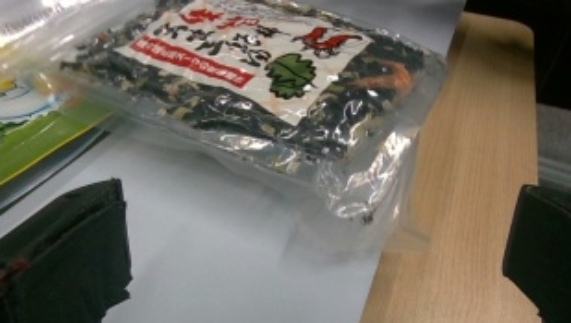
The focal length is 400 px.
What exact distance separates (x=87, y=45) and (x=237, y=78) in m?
0.105

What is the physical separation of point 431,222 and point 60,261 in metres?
0.192

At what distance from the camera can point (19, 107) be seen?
0.211 m

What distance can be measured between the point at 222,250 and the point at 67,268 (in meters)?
0.111

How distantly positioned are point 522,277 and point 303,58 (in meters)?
0.169

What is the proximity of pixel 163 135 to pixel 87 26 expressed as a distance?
0.558 ft

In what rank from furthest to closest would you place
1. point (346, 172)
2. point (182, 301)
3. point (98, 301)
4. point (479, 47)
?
point (479, 47) > point (346, 172) > point (182, 301) > point (98, 301)

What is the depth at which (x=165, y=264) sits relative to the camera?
167 millimetres

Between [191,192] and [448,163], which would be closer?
[191,192]

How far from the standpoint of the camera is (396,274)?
190 millimetres

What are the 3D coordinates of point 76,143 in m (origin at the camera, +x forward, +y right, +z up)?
(0.209, -0.109, 0.010)

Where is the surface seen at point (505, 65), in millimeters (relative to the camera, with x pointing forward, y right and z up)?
(357, 192, 84)

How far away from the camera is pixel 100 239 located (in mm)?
75

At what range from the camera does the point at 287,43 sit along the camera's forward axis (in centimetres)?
23.8

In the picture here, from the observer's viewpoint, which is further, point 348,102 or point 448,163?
point 448,163

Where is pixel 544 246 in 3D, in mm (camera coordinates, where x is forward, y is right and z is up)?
(80, 52, -17)

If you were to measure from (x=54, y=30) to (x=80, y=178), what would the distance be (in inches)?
6.90

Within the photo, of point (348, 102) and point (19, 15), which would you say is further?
point (19, 15)

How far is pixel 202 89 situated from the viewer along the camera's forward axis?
211mm

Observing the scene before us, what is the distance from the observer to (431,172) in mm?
248

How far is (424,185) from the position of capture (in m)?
0.238

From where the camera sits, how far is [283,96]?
0.669 ft

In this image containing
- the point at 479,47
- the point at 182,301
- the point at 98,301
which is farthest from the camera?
the point at 479,47
